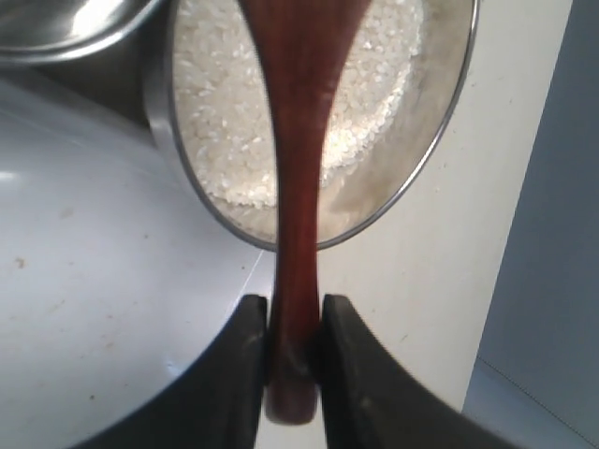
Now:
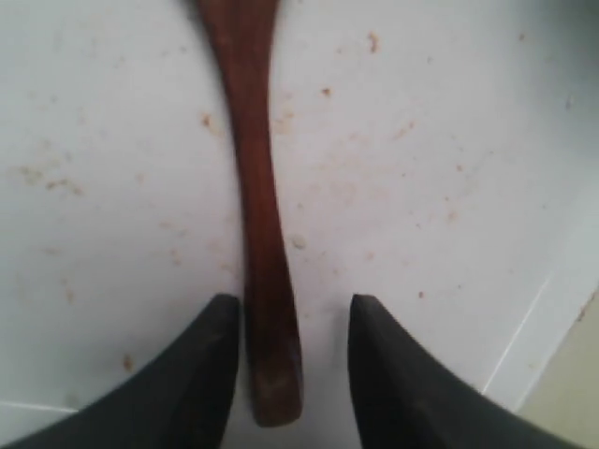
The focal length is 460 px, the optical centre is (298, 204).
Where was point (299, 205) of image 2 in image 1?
out of view
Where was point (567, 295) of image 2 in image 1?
hidden
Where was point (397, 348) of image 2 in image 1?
on the gripper
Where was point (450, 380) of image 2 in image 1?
on the gripper
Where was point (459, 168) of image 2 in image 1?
[102, 317]
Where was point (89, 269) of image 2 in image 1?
out of view
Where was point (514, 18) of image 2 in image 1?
[133, 226]
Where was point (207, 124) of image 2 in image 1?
out of view
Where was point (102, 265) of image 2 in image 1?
out of view
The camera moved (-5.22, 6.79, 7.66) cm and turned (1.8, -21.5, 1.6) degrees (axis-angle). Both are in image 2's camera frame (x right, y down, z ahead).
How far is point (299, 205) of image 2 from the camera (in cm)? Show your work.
Same point in image 1: out of view, so can't triangulate
Depth ≈ 12.3 cm
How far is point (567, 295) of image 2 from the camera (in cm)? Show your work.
Same point in image 1: hidden, so can't triangulate
Depth ≈ 18.2 cm
